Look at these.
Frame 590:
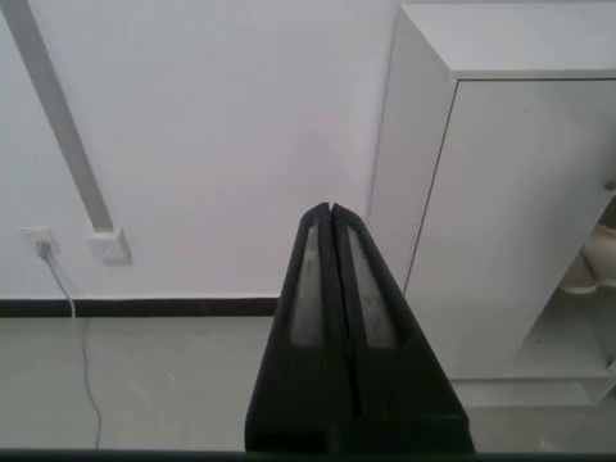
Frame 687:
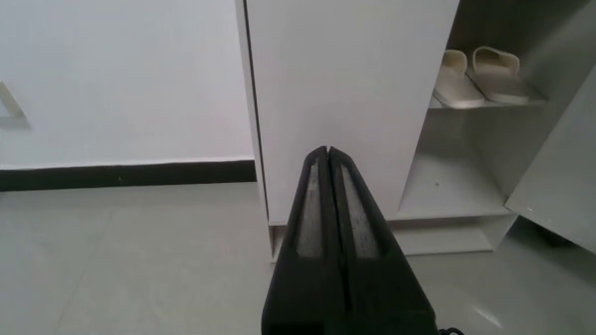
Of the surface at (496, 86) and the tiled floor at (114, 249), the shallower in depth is the surface at (496, 86).
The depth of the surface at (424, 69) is 48.2 centimeters.
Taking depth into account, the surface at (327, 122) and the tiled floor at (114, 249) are 68.0 centimeters apart.
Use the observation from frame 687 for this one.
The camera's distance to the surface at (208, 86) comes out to 81.9 centimeters.
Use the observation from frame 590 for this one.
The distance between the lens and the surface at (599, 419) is 109.9 centimeters.
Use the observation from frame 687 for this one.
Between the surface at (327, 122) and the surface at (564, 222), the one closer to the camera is the surface at (327, 122).
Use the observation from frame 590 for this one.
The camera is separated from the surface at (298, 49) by 77.9 centimeters.
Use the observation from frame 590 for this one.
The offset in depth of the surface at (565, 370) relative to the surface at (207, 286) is -17.9 centimeters.
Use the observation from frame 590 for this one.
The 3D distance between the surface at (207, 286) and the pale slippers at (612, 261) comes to 99.0 centimeters.
